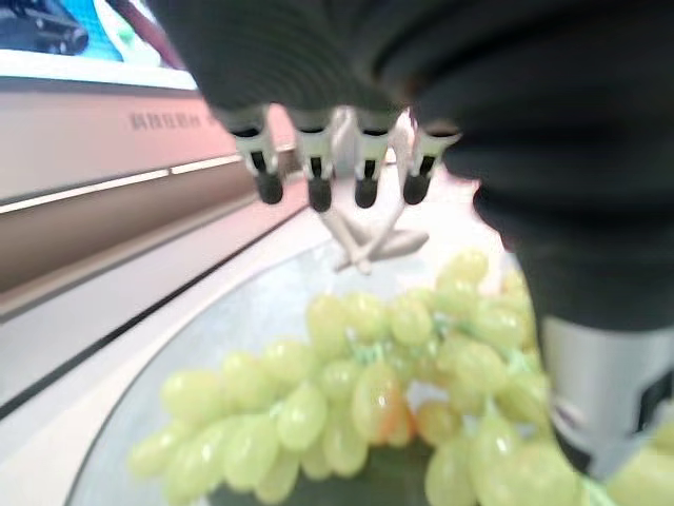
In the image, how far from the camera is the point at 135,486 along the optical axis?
15.1cm

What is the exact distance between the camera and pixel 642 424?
59mm

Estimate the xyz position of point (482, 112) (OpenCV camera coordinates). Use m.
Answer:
(0.022, -0.025, 0.052)

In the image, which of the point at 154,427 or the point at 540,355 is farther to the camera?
the point at 154,427

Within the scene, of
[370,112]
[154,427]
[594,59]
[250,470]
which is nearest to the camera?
[594,59]

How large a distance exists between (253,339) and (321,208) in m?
0.161

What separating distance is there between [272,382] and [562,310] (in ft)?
0.421

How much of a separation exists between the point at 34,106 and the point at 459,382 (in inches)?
56.42

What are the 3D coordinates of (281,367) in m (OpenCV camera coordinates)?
(-0.030, 0.045, 0.155)

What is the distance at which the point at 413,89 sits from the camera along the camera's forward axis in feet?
0.206

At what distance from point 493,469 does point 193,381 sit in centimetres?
13.3

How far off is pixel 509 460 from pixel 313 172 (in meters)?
0.132

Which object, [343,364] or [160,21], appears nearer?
[160,21]

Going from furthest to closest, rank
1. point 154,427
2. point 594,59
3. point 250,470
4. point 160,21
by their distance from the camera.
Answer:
point 154,427 → point 250,470 → point 160,21 → point 594,59

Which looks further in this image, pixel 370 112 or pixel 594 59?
pixel 370 112

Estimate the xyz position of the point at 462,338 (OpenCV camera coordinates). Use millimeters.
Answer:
(56, 32, 157)

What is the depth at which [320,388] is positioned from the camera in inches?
6.19

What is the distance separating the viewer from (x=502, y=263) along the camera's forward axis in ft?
0.952

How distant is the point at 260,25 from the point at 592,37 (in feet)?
0.182

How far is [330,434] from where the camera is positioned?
155 millimetres

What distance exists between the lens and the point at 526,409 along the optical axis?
0.425 ft

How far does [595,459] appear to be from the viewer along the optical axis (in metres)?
0.067

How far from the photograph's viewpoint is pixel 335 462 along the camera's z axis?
0.499 feet
